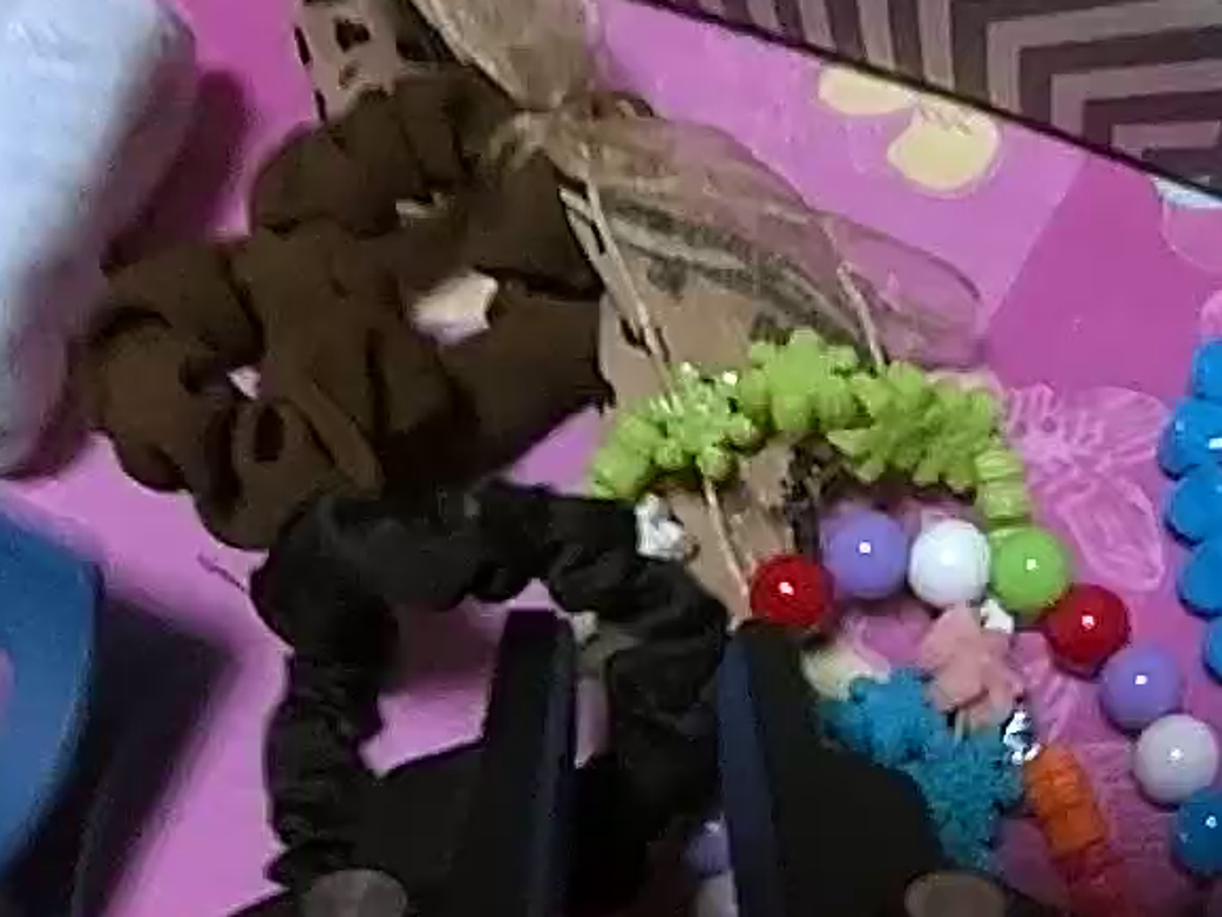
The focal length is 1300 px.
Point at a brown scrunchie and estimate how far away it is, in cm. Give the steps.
Location: (394, 195)
Edges: (117, 451), (564, 212)
Size in pixels = √((564 - 117)² + (451 - 212)²) = 507 px
Physical size ≈ 6.4 cm
Distance = focal length × physical size / size in pixels = 1300 × 6.4 / 507 = 16.4 cm
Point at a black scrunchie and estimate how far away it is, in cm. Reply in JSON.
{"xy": [348, 568], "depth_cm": 13.5}
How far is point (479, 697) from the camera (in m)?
0.152
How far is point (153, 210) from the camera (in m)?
0.213
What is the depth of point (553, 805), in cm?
9.5
